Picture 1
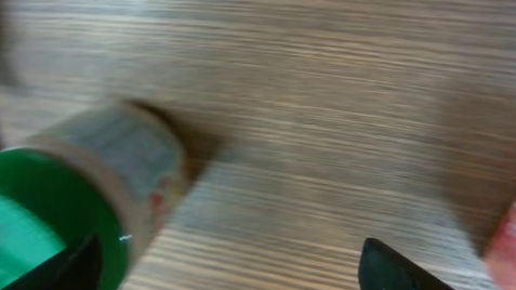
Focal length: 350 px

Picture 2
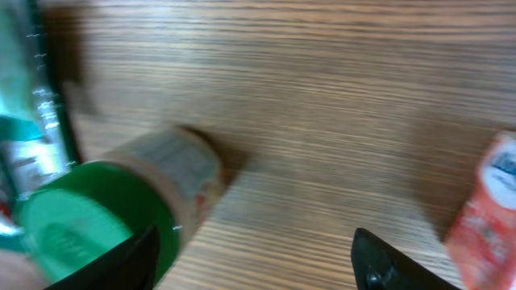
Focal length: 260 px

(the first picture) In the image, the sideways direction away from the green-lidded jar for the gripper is right.
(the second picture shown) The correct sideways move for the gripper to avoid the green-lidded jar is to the right.
